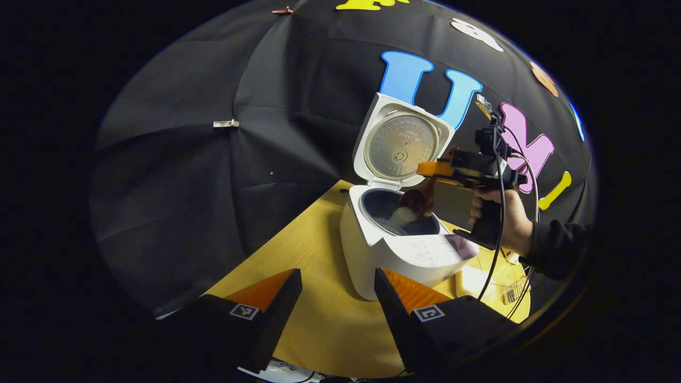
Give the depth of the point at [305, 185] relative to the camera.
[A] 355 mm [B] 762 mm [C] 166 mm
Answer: B
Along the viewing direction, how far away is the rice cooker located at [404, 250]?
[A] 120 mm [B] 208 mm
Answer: B
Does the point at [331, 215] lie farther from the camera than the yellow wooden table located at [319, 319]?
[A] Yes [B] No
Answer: A
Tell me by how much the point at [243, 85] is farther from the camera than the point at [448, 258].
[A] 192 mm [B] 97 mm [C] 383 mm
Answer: A
